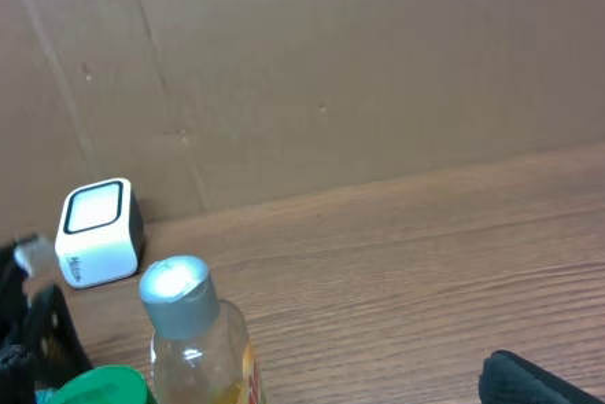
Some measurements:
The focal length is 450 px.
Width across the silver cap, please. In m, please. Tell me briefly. 0.029m wide.
